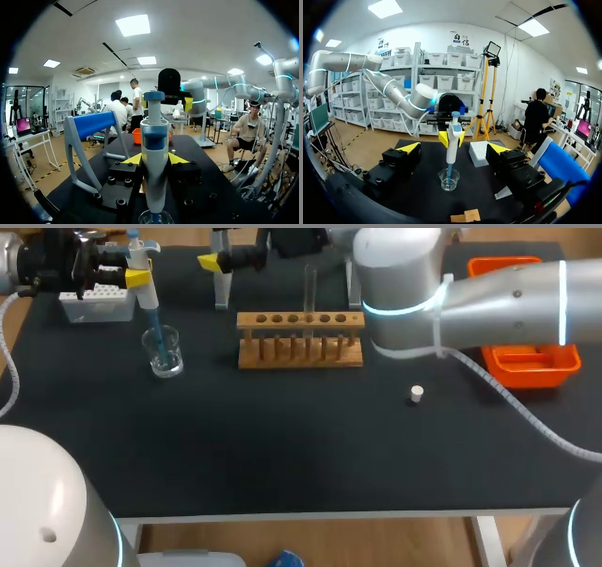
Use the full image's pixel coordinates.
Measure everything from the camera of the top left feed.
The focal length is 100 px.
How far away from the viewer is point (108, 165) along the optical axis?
0.425 m

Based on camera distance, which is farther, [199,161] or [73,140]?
[199,161]

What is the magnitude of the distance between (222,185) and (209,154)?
2.015 meters

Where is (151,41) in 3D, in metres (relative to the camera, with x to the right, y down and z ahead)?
(-0.070, -1.847, 1.924)

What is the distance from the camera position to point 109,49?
6.611 feet

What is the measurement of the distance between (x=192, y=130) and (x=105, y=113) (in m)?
4.315

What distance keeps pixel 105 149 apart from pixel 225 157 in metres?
2.270

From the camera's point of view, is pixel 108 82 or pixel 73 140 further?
pixel 108 82

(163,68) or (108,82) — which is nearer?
(163,68)

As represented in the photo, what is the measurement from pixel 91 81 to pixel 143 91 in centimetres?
320.4

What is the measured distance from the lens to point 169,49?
2289mm

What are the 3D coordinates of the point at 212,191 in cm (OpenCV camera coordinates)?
(21.2, 27.4, 23.8)

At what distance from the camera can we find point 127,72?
3.922m

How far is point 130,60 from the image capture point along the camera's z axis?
301.2 centimetres

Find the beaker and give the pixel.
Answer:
(150, 218)

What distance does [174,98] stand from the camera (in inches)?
11.33

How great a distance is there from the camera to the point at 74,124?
208 millimetres

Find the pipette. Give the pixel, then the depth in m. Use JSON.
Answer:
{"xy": [154, 154], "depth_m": 0.090}

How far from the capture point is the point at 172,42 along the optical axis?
1.919 metres
